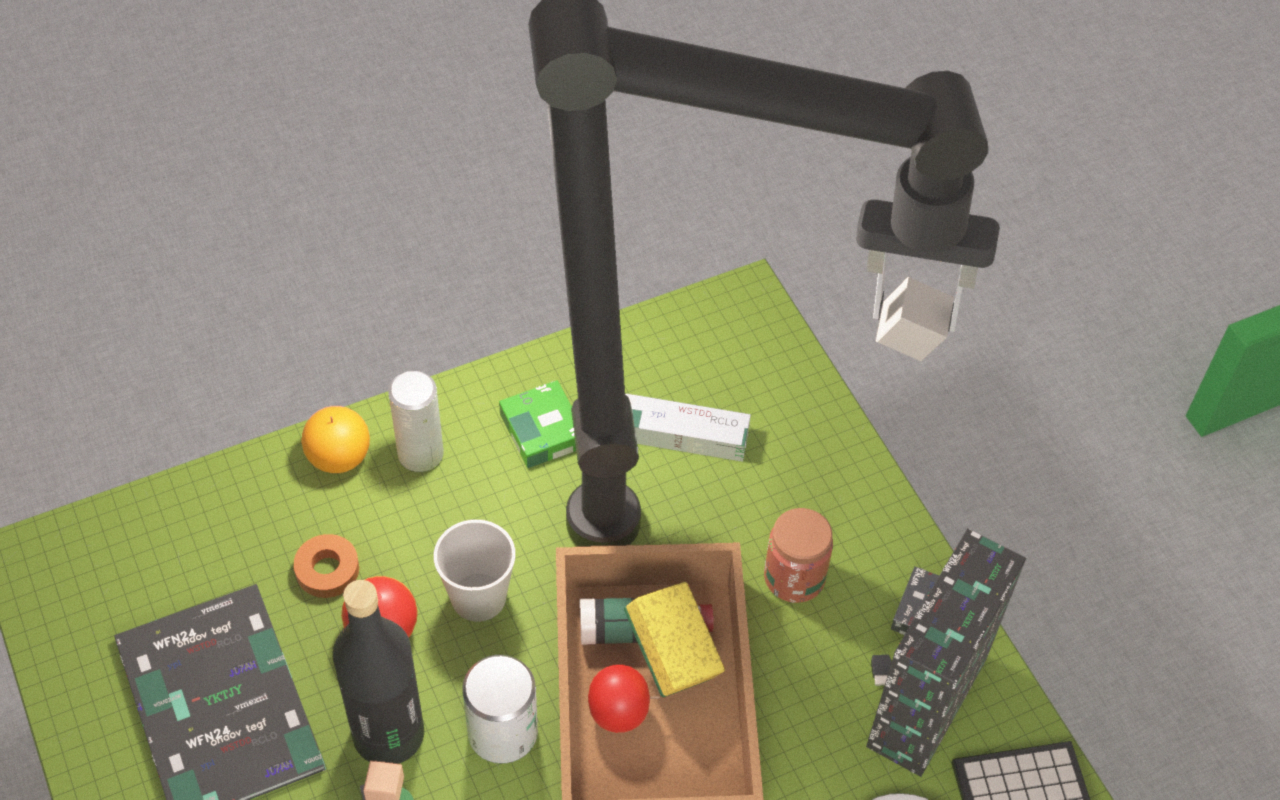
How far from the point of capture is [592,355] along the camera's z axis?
1780 millimetres

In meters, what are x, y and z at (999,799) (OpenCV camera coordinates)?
(0.371, 0.412, 1.892)

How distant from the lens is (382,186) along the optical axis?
3271 millimetres

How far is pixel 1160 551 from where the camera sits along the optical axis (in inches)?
113.35

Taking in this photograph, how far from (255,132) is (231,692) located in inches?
64.01

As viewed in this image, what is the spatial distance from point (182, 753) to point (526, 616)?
390 mm

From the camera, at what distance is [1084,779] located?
6.317 ft

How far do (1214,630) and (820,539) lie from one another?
109.6 centimetres

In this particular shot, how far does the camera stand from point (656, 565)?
2007mm

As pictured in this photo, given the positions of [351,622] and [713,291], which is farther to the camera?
[713,291]

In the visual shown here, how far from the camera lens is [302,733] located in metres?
1.921

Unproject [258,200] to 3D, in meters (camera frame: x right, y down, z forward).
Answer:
(-0.675, -0.353, 3.245)

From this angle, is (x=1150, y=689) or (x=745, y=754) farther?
(x=1150, y=689)

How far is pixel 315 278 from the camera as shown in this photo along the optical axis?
3147 mm

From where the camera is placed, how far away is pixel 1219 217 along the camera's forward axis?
129.10 inches

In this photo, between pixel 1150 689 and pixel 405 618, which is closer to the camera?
pixel 405 618

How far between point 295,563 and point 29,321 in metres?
1.272

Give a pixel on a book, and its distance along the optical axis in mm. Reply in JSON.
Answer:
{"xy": [219, 701], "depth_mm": 1939}
